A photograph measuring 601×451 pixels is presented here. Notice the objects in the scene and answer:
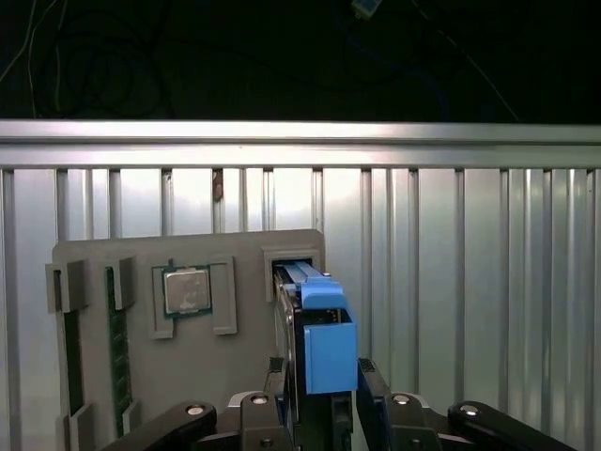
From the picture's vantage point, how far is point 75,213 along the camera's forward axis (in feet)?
0.927

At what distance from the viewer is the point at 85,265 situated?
0.273m

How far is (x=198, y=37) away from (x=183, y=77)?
12.3 cm

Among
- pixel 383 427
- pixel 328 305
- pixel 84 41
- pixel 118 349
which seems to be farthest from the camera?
pixel 84 41

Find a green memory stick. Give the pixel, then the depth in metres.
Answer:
(118, 349), 0.265 metres

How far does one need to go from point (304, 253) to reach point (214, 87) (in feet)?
3.083

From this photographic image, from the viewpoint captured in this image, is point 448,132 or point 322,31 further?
point 322,31

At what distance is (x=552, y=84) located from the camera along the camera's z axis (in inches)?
45.80

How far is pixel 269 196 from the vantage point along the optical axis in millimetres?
295

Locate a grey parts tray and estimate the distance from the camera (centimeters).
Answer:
(95, 255), 27.5 centimeters

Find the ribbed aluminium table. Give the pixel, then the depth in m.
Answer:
(470, 281), 0.309 m

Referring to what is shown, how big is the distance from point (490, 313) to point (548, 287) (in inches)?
2.22

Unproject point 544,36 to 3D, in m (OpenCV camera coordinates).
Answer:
(0.764, -0.610, 1.152)

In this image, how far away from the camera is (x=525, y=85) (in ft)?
3.788

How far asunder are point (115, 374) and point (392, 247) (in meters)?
0.228

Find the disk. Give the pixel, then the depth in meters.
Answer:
[319,323], 0.138 meters

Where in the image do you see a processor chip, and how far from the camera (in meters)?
[187,291], 0.274 meters

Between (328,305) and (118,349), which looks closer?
(328,305)

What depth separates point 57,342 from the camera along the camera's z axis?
0.897 ft

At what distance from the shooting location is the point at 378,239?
11.92 inches

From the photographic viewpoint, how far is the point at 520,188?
0.311 meters

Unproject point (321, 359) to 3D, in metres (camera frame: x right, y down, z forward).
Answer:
(0.008, 0.046, 0.133)
